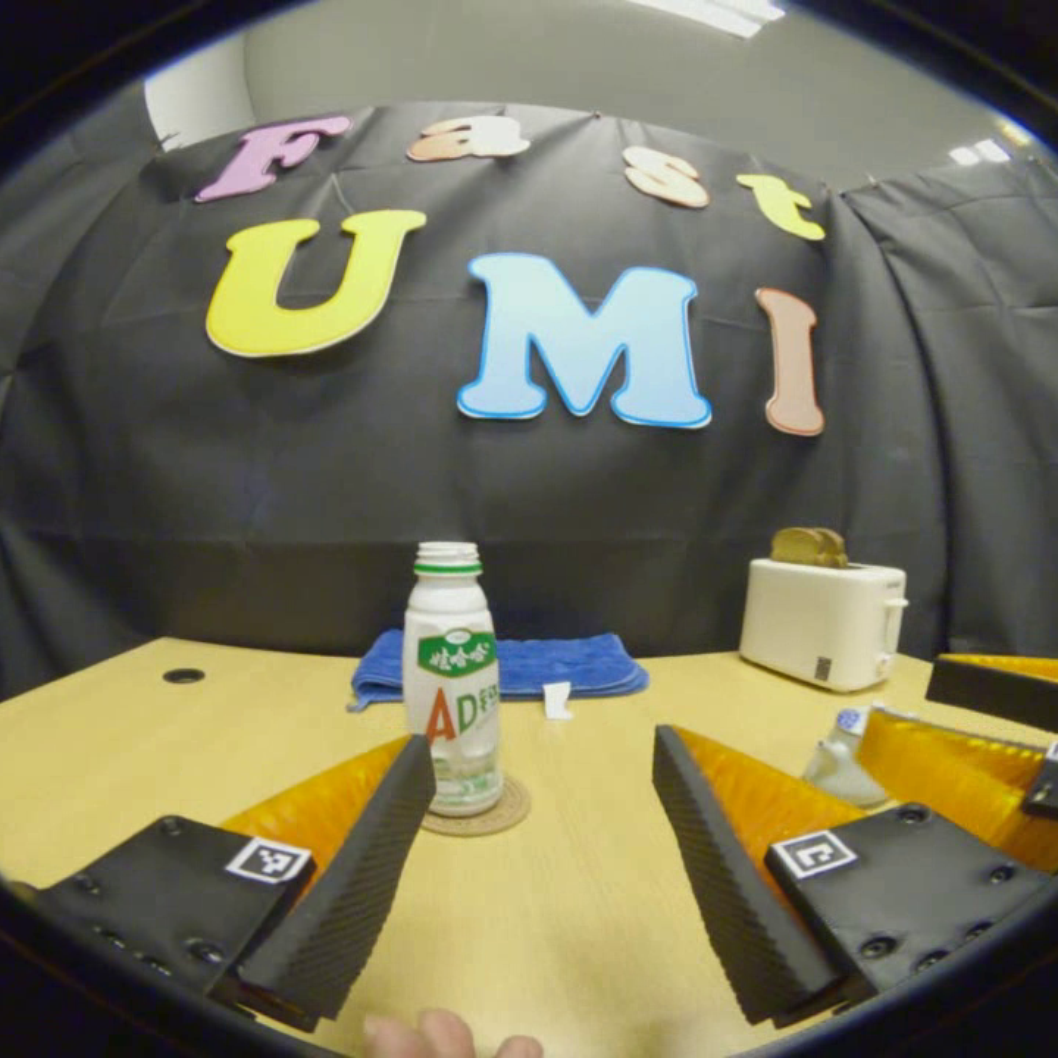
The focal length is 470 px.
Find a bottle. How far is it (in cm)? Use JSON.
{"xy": [450, 648], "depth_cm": 24.8}
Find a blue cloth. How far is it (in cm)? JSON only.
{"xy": [594, 663], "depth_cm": 58.5}
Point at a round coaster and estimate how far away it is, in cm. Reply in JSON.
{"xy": [509, 810], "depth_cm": 28.7}
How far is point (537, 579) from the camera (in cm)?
65.1
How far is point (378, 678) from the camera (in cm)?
48.6
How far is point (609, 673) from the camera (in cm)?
55.9
